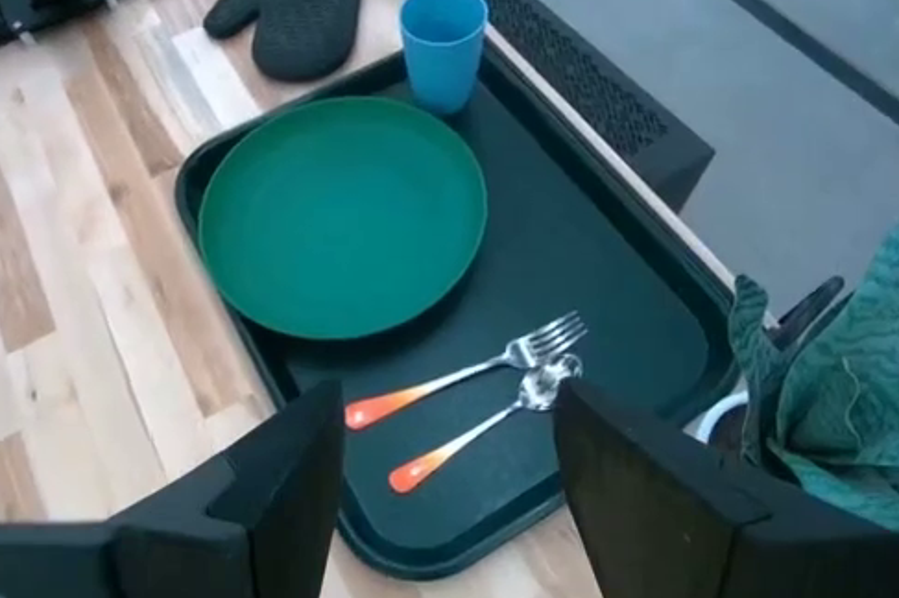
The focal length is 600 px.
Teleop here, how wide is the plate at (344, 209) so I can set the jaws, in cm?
About 25.5 cm.

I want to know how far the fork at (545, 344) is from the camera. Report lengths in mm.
About 492 mm.

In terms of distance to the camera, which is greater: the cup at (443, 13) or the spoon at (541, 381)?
The cup.

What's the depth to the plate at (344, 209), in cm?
About 56.3 cm.

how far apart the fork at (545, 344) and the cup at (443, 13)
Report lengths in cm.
About 32.4 cm.

